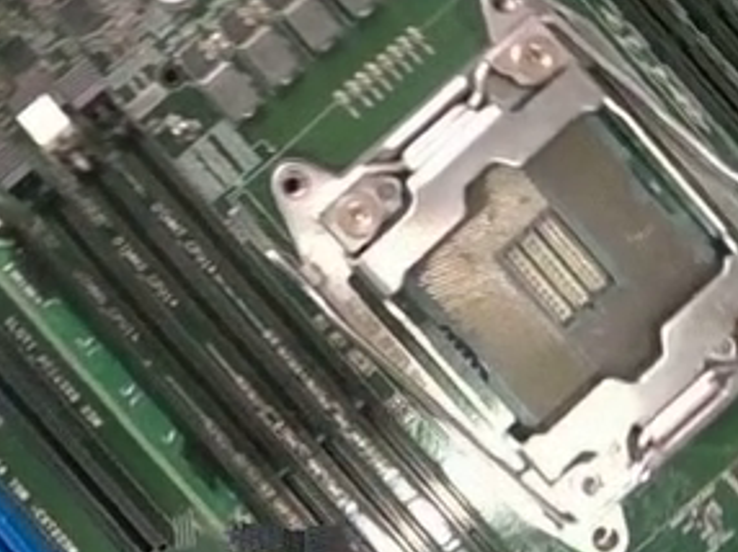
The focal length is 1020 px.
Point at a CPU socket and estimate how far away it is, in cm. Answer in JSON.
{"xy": [543, 248], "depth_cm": 20.3}
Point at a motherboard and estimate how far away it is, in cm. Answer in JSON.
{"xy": [331, 101], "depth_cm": 20.5}
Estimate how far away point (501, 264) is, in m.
0.201
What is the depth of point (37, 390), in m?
0.196
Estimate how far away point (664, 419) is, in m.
0.199
